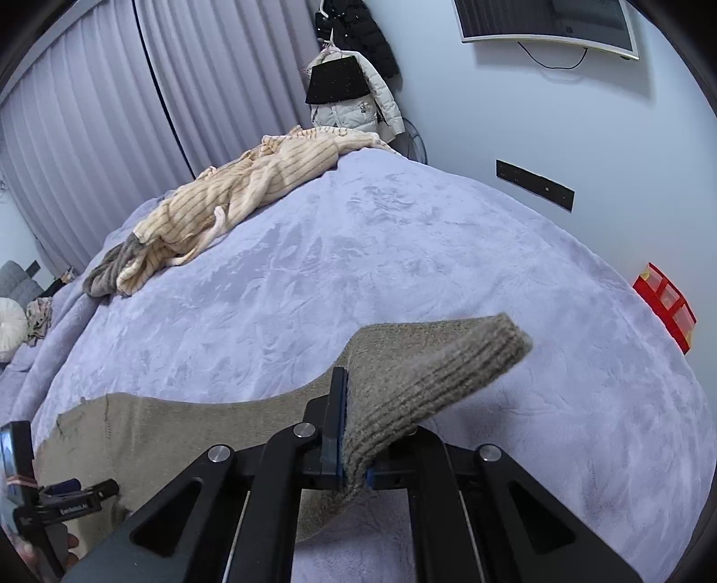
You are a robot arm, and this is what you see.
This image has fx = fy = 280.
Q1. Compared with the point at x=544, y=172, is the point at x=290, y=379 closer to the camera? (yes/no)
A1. yes

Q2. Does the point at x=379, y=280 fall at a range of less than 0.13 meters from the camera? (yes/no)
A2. no

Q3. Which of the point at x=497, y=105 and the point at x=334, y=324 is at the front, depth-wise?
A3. the point at x=334, y=324

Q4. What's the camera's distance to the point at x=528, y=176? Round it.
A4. around 0.87 meters

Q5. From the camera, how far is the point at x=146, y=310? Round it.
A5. around 0.37 meters

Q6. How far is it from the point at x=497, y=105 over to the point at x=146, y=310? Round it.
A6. around 1.32 meters

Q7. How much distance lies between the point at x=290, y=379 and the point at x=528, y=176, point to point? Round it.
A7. around 1.18 meters

